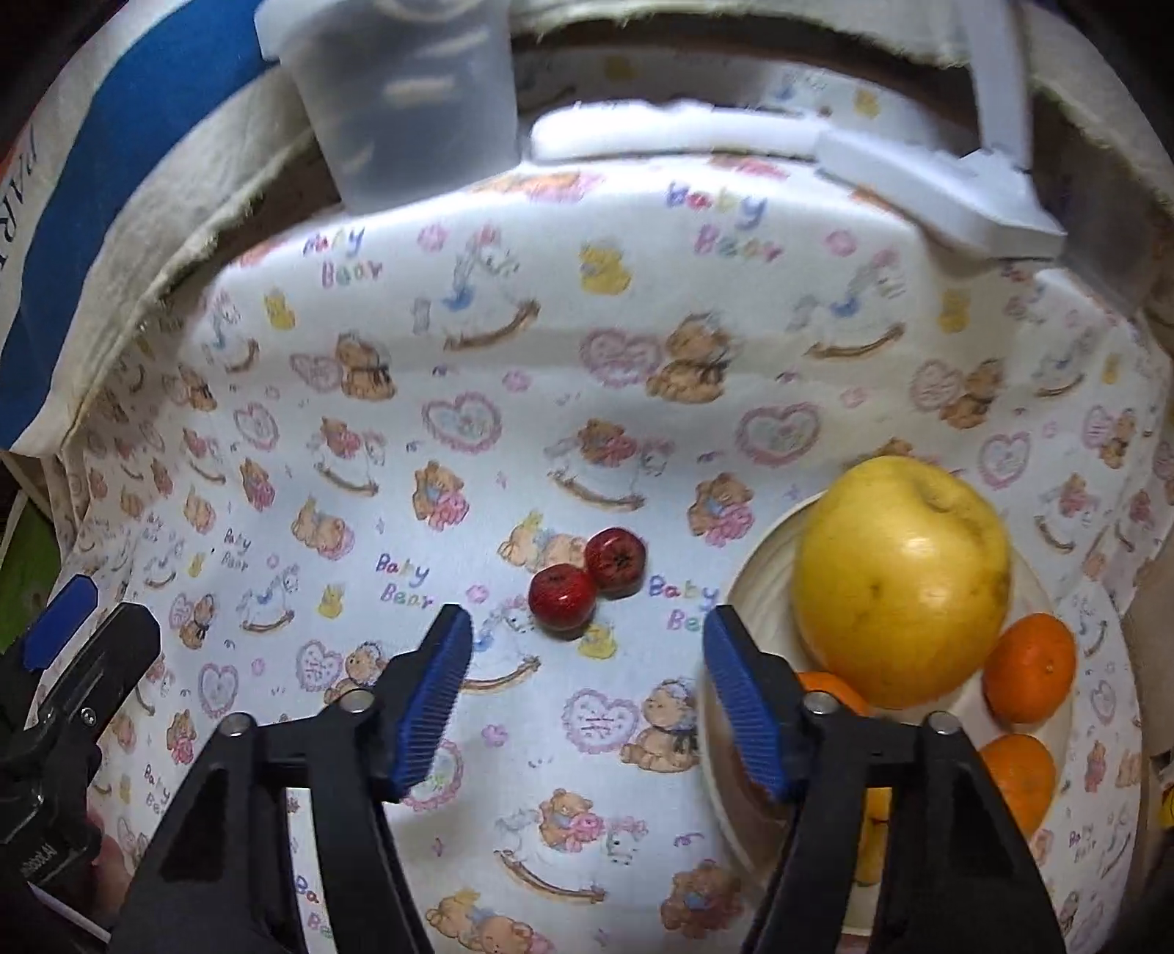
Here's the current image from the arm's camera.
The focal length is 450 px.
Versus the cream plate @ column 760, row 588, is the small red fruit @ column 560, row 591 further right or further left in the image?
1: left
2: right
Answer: 1
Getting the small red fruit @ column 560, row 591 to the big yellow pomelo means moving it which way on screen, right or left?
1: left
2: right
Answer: 2
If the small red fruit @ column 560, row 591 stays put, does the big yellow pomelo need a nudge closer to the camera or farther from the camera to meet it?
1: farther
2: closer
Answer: 1
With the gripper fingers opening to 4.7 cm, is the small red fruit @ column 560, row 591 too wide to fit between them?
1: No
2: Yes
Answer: 1
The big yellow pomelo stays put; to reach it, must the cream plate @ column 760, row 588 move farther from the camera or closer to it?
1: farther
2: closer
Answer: 2
